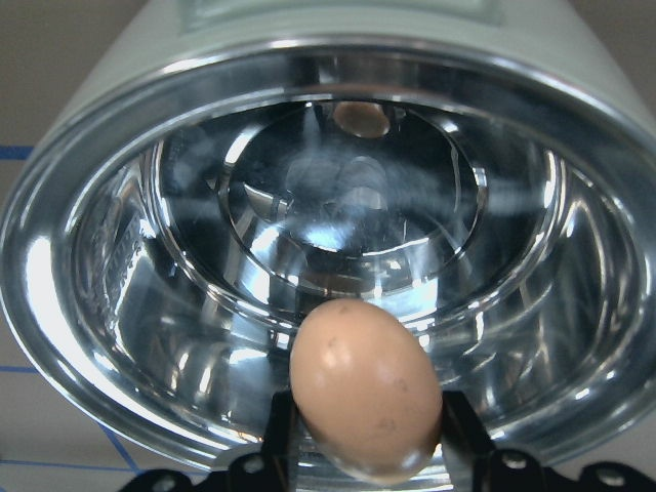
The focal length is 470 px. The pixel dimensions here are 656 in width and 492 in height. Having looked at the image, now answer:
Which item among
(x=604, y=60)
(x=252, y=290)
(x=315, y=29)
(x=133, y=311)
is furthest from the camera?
(x=252, y=290)

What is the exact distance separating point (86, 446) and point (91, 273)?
0.494 meters

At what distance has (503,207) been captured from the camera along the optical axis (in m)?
0.236

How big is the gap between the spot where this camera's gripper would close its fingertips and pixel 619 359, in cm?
10.1

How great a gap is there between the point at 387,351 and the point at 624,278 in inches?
3.52

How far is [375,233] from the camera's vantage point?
26.0 centimetres

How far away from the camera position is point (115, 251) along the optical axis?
0.188 meters

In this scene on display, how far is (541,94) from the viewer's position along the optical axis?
100 mm

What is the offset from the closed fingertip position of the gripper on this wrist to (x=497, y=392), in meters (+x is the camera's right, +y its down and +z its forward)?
(0.066, 0.010, 0.062)

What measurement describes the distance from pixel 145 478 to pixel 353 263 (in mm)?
182

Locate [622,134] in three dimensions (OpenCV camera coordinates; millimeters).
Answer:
(64, -25, 105)

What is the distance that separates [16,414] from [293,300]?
43.4 cm

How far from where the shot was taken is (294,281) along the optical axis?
26.9 cm

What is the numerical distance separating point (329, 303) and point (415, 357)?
32mm

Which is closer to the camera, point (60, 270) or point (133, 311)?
point (60, 270)

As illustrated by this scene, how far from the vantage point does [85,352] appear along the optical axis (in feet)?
0.585

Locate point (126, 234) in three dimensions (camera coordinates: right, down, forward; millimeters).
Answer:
(-83, -4, 192)

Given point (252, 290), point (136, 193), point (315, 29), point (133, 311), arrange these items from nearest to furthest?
point (315, 29) < point (136, 193) < point (133, 311) < point (252, 290)

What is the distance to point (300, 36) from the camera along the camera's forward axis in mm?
94

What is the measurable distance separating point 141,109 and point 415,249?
0.599ft

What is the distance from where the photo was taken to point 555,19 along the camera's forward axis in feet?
0.431

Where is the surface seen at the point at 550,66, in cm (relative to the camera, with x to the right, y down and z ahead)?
(4.6, -3.7, 9.9)

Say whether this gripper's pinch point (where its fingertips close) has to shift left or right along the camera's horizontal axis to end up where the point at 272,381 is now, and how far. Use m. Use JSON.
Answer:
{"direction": "left", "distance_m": 0.042}

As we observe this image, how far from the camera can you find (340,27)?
0.093 m

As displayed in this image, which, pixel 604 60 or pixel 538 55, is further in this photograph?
pixel 604 60

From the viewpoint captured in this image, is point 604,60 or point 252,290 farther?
point 252,290

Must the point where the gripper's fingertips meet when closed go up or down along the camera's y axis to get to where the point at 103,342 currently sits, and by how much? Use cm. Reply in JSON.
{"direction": "up", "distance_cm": 2.0}
